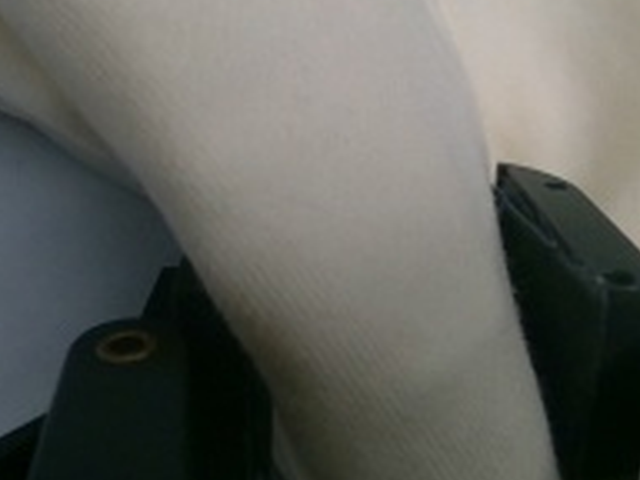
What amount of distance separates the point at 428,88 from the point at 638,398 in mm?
38

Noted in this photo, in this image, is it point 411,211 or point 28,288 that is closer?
point 411,211

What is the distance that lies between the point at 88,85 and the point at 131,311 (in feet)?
0.131

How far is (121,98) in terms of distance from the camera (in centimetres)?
6.1

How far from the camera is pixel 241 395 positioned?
2.92 inches

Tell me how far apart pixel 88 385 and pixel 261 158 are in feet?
0.082

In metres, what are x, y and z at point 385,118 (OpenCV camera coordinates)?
(0.006, -0.012, 0.071)

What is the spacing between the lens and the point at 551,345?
8.0 cm

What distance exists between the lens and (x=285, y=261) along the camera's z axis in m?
0.065

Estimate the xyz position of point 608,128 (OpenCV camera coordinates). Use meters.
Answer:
(0.041, -0.016, 0.101)

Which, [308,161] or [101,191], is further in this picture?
[101,191]

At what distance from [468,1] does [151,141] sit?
59mm

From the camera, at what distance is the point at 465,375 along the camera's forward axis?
0.233ft

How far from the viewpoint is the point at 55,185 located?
0.328ft

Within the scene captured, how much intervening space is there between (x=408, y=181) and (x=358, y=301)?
0.013 m

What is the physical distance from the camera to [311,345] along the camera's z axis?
0.219 feet

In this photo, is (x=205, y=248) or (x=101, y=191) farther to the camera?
(x=101, y=191)

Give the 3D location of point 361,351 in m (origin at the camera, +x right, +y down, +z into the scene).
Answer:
(0.004, 0.010, 0.068)

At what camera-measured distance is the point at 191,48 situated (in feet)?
0.207

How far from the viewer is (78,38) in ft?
0.199
